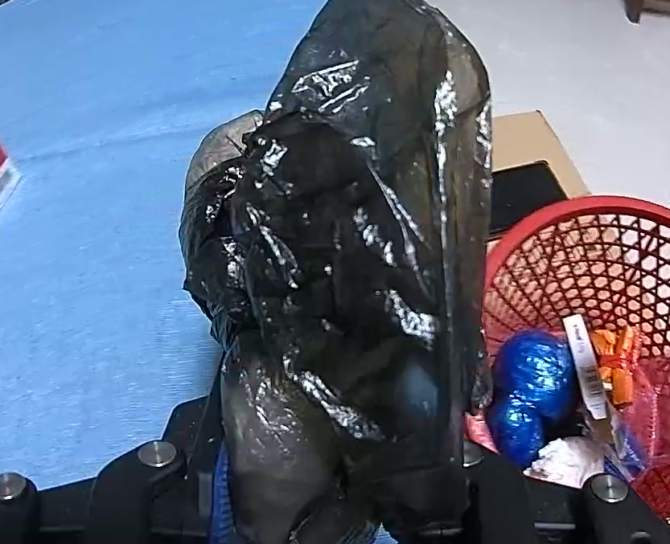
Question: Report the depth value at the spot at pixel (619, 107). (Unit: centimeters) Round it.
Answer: 116 centimeters.

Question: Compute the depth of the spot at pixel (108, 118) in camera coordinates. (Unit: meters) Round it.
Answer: 0.34 meters.

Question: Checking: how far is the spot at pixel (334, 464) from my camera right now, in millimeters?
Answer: 81 millimeters.

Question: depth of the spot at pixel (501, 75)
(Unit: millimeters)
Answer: 1269 millimeters.

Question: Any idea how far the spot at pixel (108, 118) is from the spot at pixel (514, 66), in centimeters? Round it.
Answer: 128 centimeters.

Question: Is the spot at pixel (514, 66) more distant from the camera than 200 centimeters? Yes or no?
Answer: No.

